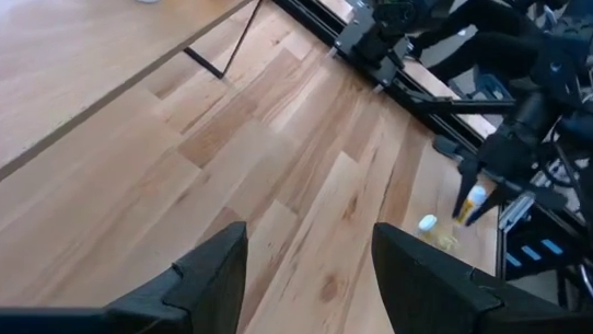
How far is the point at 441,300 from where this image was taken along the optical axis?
70 millimetres

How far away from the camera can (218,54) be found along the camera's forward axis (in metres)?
0.507

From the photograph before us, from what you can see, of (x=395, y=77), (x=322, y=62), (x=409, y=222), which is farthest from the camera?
(x=395, y=77)

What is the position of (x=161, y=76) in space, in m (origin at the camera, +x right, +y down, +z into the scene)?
(-0.168, -0.113, 0.438)

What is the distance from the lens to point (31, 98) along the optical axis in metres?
0.196

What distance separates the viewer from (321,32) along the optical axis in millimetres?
653

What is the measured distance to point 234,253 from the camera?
0.083 meters

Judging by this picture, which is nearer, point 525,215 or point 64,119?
point 64,119

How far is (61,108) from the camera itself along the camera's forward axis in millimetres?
202

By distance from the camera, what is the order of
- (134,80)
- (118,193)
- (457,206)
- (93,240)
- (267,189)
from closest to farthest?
(134,80), (93,240), (118,193), (267,189), (457,206)

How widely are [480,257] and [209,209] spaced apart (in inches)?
17.21

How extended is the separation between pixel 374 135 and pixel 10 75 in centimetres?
48.7

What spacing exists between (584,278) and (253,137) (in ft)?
7.992

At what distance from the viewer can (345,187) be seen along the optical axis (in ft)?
1.621

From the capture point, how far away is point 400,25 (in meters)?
0.570

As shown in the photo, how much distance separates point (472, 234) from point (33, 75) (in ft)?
1.978

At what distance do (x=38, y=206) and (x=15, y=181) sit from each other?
0.031 metres

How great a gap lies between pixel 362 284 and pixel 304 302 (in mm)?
86

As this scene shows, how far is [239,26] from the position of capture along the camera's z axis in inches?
22.15

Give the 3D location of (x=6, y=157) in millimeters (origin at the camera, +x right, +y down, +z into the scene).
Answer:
(-149, -5, 175)

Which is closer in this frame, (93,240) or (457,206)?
(93,240)

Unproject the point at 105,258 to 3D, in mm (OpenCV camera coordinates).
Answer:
(-169, 81, 304)

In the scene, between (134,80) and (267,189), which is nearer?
(134,80)
